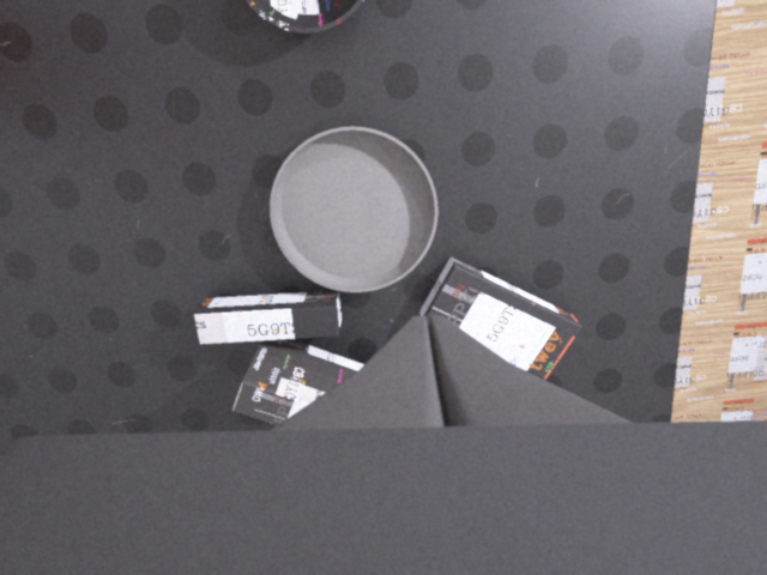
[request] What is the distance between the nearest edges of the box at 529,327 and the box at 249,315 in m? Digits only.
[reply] 0.07
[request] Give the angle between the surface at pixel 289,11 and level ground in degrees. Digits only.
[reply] 46
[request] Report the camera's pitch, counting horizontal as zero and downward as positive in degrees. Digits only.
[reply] 69
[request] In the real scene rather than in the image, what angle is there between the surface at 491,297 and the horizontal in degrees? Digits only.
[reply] 0
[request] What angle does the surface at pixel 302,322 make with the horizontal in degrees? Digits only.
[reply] 0
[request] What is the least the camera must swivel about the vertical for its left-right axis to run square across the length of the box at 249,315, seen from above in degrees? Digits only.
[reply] 88
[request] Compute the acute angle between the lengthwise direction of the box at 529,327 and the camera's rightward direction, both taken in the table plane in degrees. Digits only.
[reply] 26
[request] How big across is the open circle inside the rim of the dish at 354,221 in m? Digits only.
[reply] 0.12
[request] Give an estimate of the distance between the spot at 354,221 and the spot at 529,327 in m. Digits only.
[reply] 0.16
